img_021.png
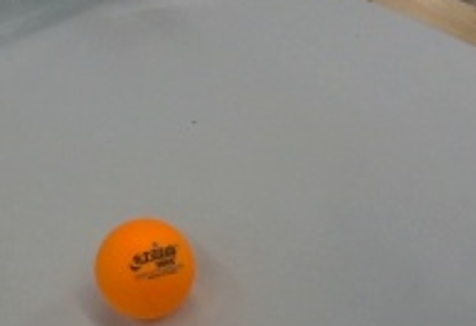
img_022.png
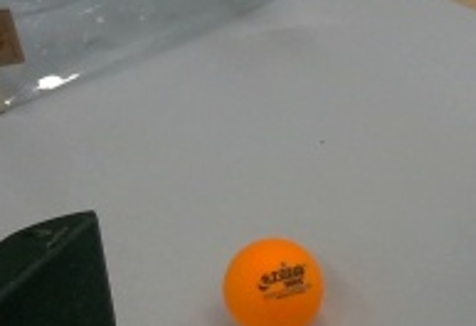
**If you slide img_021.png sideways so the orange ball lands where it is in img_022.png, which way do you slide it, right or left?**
right

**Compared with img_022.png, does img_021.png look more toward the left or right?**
right

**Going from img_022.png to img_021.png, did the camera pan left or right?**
right

